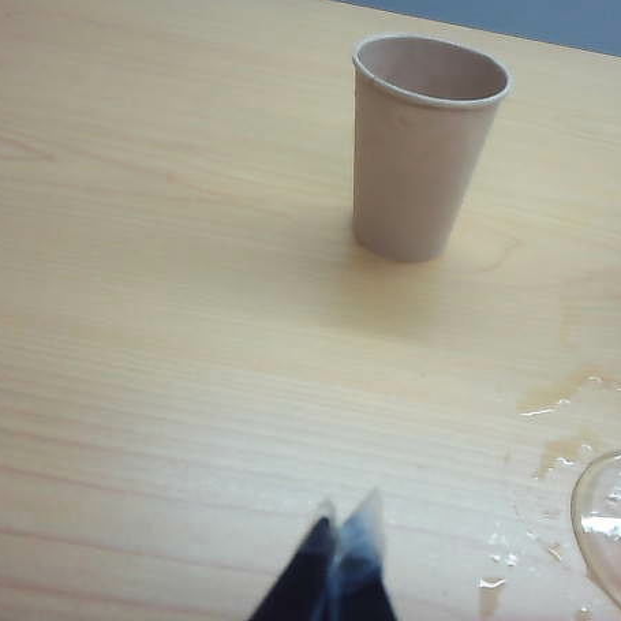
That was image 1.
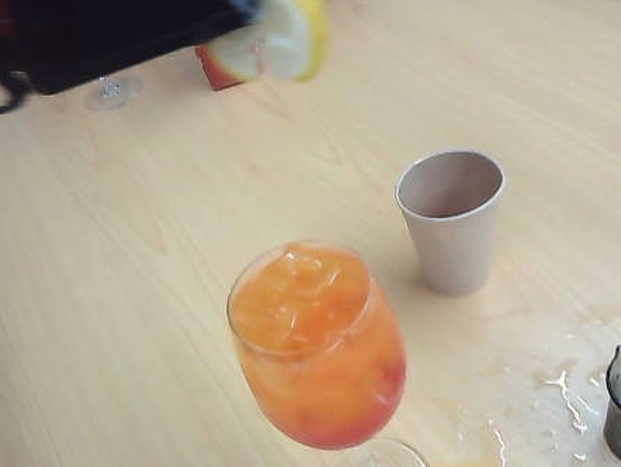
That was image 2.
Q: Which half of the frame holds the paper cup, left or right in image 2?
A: Right.
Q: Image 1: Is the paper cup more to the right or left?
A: Right.
